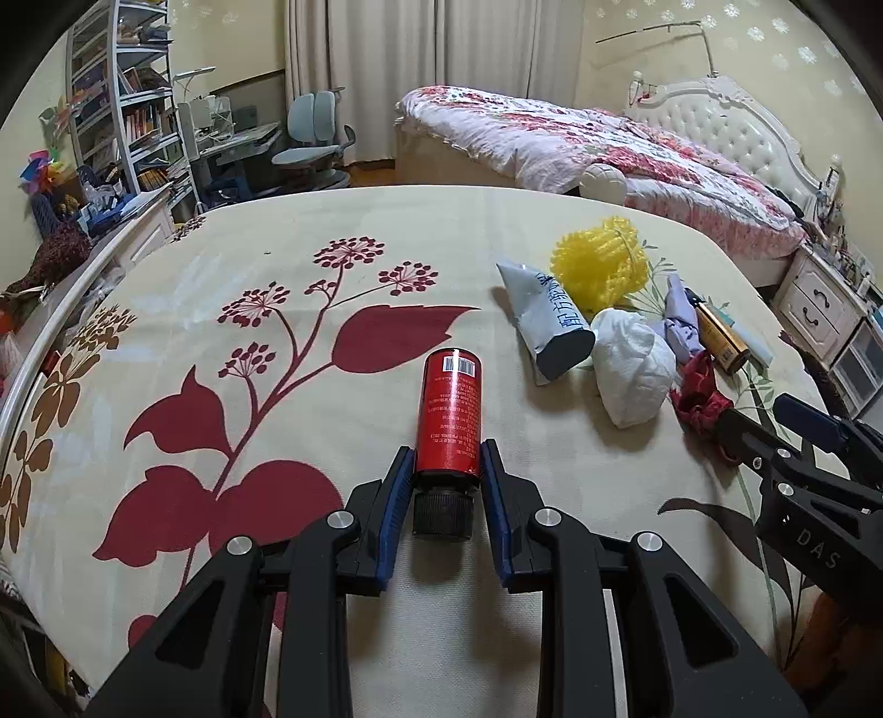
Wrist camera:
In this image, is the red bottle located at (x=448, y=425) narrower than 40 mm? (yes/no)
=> yes
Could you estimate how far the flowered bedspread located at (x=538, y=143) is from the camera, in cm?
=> 58.2 cm
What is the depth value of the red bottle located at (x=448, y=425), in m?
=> 0.111 m
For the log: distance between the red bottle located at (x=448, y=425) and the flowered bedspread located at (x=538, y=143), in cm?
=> 71.7 cm
